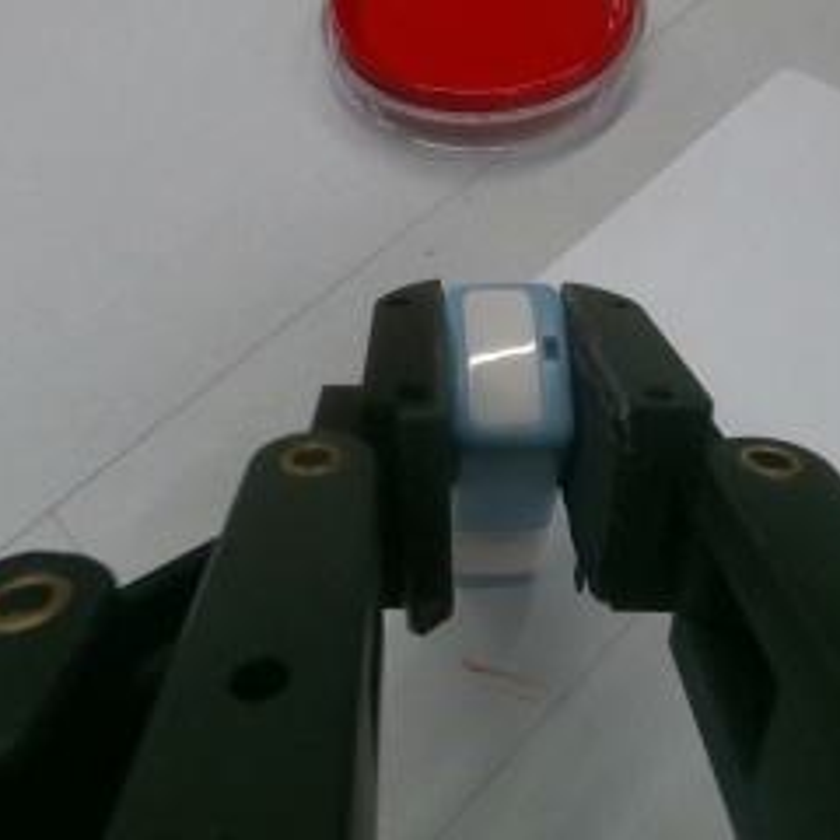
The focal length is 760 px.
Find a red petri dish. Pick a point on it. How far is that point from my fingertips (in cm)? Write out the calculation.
Where the fingertips would meet: at (481, 387), depth ≈ 10.8 cm
Red petri dish: at (481, 75), depth ≈ 17.5 cm
Ahead = object depth - fingertip depth = 17.5 - 10.8 = 6.7 cm
Right of the fingertips ≈ 0.3 cm
Down from the fingertips ≈ -7.5 cm
Total distance = √(ahead² + right² + down²) = √(6.7² + 0.3² + (-7.5)²) = 10.1 cm
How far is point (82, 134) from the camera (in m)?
0.19
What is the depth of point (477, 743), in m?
0.12
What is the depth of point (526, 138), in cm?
18.0
